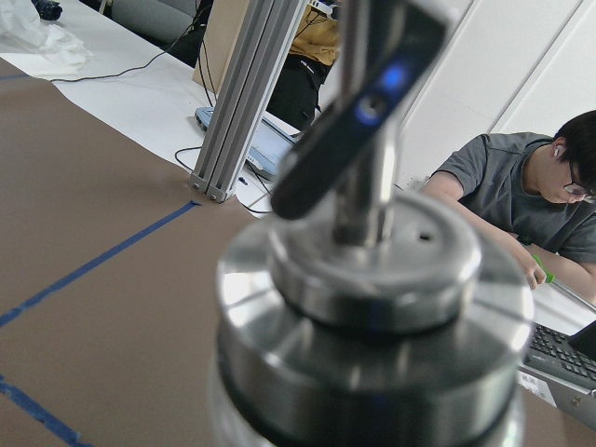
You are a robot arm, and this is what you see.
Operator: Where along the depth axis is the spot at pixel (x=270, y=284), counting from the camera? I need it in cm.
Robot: 11.8 centimeters.
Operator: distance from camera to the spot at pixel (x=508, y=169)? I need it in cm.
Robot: 121.1 centimeters.
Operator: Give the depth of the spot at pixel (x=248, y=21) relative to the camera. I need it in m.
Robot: 0.539 meters.
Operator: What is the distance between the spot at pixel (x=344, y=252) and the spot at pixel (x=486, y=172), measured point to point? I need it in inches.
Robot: 48.9 inches.
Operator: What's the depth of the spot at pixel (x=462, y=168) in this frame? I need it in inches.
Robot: 47.5 inches.
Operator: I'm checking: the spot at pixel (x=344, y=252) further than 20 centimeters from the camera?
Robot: Nope.
